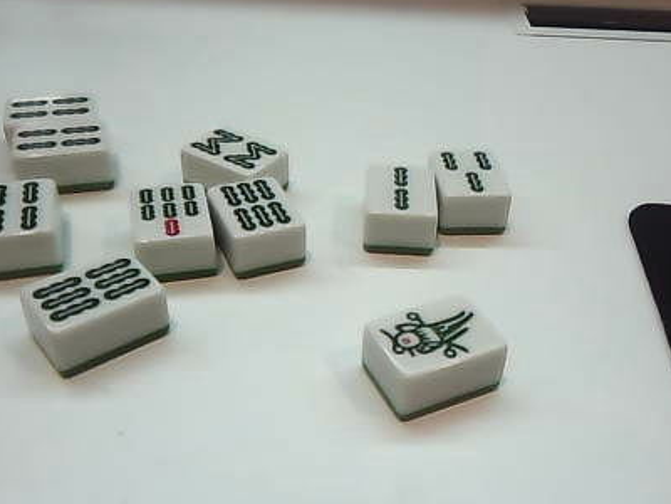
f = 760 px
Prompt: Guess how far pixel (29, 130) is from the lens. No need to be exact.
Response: I'd say 38 cm.

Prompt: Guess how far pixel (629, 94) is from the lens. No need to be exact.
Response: I'd say 49 cm.

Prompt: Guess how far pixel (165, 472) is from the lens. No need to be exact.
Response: I'd say 24 cm.

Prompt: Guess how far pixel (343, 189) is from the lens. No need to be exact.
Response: I'd say 39 cm.

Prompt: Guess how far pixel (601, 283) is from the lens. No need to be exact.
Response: I'd say 33 cm.

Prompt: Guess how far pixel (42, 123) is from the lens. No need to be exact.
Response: I'd say 39 cm.

